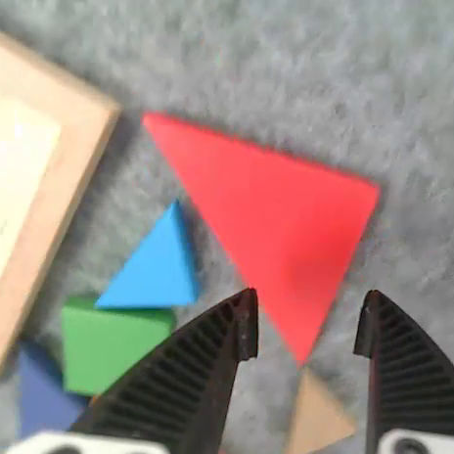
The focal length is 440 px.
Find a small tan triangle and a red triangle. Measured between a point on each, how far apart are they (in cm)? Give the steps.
Small tan triangle: pixel (315, 420), depth ≈ 16.7 cm
Red triangle: pixel (272, 220), depth ≈ 13.4 cm
Offset in the image plane ≈ 7.6 cm
Depth offset = 16.7 − 13.4 = 3.3 cm
Total distance = √(offset in the image plane² + depth offset²) = √(7.6² + 3.3²) = 8.3 cm
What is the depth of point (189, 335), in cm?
10.2
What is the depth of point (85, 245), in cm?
14.5
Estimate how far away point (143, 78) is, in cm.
12.3
